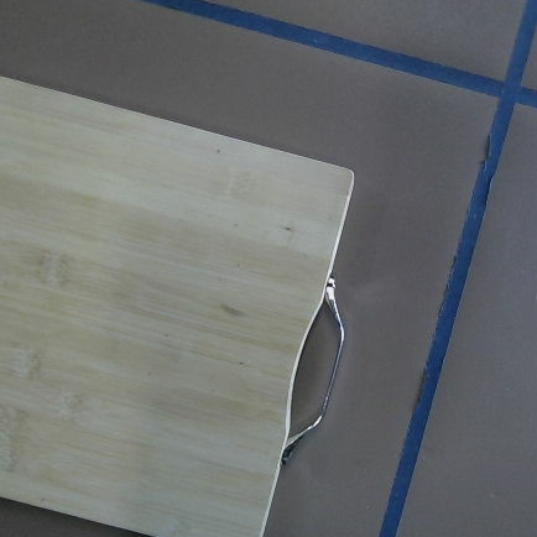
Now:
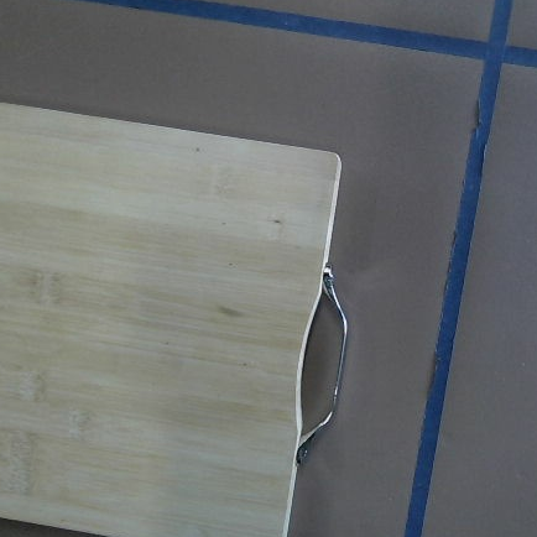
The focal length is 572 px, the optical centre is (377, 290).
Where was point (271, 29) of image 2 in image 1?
[300, 44]
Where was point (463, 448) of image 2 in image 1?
[442, 463]
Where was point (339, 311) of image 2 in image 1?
[338, 320]
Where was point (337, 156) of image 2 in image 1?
[351, 173]
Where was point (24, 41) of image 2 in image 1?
[56, 26]
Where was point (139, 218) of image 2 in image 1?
[153, 211]
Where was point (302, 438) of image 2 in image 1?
[289, 440]
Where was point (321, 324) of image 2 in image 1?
[318, 332]
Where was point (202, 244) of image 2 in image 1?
[212, 242]
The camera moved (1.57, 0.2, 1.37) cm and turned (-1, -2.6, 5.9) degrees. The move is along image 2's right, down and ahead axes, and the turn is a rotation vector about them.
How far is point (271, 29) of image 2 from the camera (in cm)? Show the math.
Same point in image 1: (300, 44)
Lens distortion: small
Corrected for the turn = (300, 44) rotated by (1, 2.6, -5.9) degrees = (300, 42)
Disparity in x = 300 - 271 = 29 px
Pixels from centre = 300 - 377 = -77 px
Depth = (focal length · move right - pixels from centre · move ahead) / disparity = (572 · 1.57 - (-77) · 1.37) / 29 = (898.04 - (-105.49)) / 29 = 1003.53 / 29 = 34.6 cm
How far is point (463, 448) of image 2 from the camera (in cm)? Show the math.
Same point in image 1: (442, 463)
Lens distortion: small
Corrected for the turn = (442, 463) rotated by (1, 2.6, -5.9) degrees = (485, 444)
Disparity in x = 485 - 463 = 22 px
Pixels from centre = 485 - 377 = 108 px
Depth = (focal length · move right - pixels from centre · move ahead) / disparity = (572 · 1.57 - 108 · 1.37) / 22 = (898.04 - 147.96) / 22 = 750.08 / 22 = 34.1 cm
